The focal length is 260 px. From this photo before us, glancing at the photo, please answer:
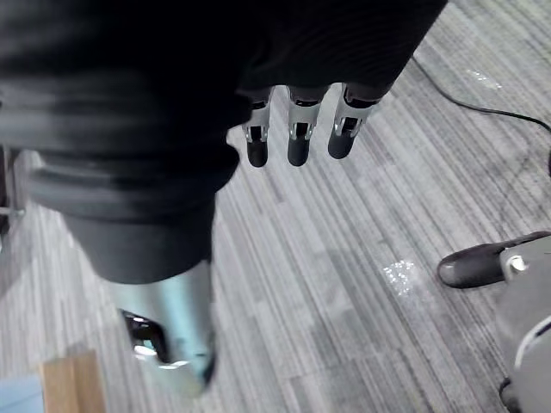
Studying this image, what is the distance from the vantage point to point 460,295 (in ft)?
1.672

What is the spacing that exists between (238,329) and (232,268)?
0.173m

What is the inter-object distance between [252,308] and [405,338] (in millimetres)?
380

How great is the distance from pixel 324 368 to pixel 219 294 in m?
0.358

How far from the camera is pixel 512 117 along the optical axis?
0.525 m

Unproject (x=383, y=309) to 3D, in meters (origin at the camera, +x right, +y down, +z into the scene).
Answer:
(0.247, 0.203, 0.564)

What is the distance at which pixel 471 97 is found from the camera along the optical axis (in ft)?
2.025

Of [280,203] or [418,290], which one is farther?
[280,203]

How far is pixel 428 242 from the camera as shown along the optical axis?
572mm

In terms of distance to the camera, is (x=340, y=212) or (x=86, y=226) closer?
(x=86, y=226)

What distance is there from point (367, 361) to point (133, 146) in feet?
2.151

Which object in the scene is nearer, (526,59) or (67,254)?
(526,59)

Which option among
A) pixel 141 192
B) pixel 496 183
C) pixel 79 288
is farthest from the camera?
pixel 79 288

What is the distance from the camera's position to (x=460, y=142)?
1.857 ft

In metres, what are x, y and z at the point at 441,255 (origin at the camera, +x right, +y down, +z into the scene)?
(0.364, 0.083, 0.553)

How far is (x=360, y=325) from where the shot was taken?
0.581 meters

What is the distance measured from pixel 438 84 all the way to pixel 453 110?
0.110 meters

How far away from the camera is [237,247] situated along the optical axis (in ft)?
2.573

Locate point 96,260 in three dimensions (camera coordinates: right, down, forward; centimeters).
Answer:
(-4.8, 1.2, 7.2)

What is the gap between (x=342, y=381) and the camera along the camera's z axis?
22.95 inches

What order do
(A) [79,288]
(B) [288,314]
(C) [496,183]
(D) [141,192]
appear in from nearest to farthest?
(D) [141,192] → (C) [496,183] → (B) [288,314] → (A) [79,288]

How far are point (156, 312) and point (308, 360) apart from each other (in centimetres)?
60.8

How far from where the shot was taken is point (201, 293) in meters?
0.130
